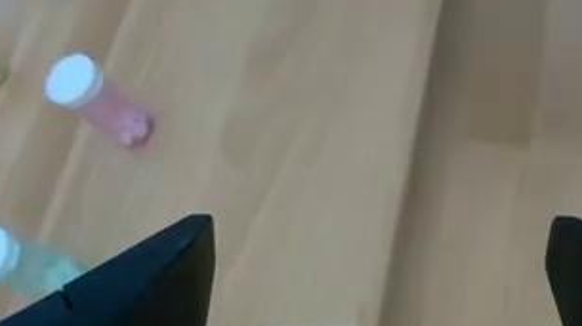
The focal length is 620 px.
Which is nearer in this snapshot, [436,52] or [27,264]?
[27,264]

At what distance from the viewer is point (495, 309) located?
30.8cm

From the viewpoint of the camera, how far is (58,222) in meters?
0.35

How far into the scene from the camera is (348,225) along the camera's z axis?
300mm

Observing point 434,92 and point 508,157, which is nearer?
point 508,157

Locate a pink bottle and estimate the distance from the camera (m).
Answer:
(98, 100), 0.308 m

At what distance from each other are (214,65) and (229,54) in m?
0.01

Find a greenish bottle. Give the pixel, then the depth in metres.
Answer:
(14, 262), 0.281 metres

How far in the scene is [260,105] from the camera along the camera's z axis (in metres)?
0.34

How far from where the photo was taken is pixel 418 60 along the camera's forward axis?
0.32 meters

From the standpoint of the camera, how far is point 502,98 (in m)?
0.35

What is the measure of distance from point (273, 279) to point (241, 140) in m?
0.08

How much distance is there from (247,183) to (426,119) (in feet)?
0.37

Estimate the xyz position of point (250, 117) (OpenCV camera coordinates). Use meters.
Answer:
(-0.021, -0.025, 0.338)

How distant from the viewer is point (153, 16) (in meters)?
0.39

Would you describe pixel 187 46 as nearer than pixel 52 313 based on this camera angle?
No

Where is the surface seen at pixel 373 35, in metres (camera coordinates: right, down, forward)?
(0.045, -0.070, 0.335)

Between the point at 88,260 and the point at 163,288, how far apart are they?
269 mm

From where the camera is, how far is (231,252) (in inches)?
12.30
